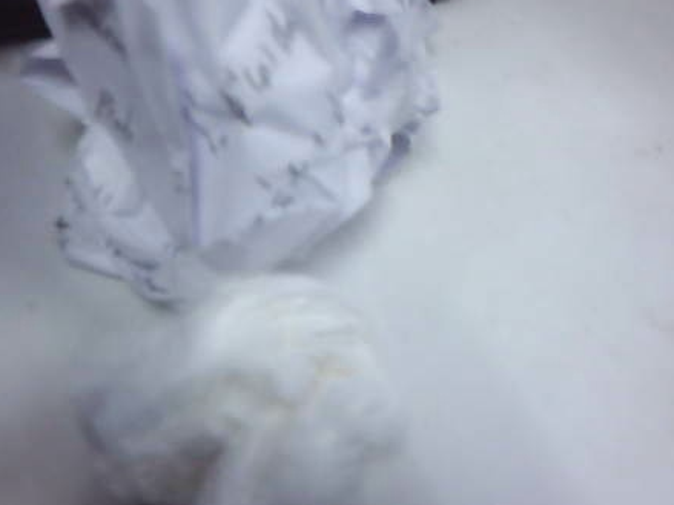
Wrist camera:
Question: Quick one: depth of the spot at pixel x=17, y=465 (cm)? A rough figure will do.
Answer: 11 centimetres.

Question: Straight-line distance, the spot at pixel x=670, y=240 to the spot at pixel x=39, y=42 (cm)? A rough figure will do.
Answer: 16 centimetres.

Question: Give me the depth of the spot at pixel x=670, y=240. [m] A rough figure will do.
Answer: 0.16 metres.

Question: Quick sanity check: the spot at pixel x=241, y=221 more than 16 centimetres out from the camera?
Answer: No.

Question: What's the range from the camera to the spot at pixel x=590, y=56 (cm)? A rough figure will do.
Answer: 21 centimetres.

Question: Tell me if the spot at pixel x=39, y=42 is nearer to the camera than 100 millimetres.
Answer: No.

